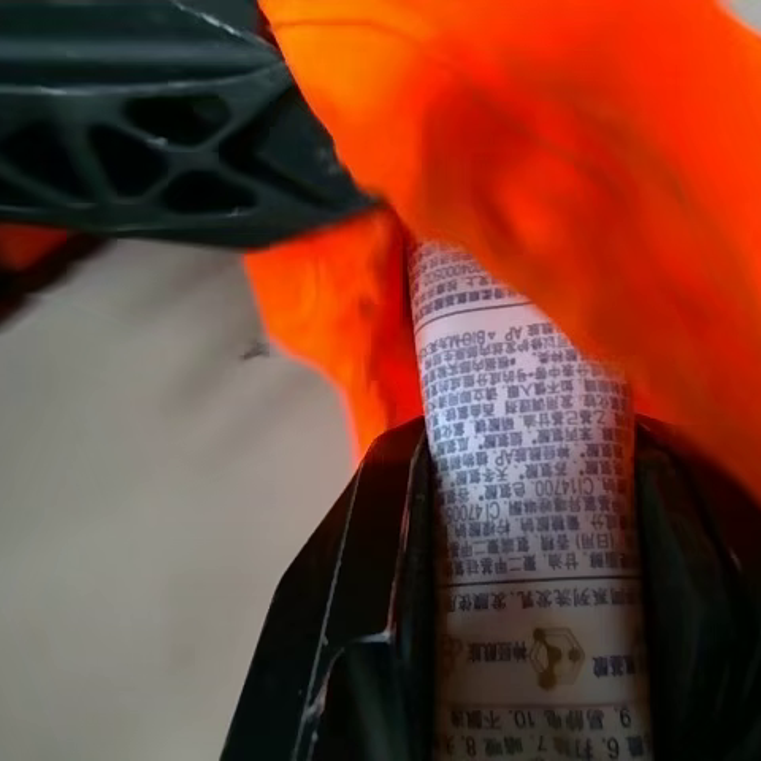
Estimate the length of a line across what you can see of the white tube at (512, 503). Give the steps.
Physical size ≈ 2.4 cm
Opposite edges: (438, 507), (633, 497)
Size in pixels = sqrt((633 - 438)^2 + (507 - 497)^2) = 195 px
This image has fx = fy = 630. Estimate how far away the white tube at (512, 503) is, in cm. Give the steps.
Depth = focal length * physical size / size in pixels = 630 * 2.4 / 195 = 7.8 cm
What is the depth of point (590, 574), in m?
0.07
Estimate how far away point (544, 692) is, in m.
0.07
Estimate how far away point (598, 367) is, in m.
0.08
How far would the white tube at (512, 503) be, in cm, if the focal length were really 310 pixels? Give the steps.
Depth = focal length * physical size / size in pixels = 310 * 2.4 / 195 = 3.8 cm
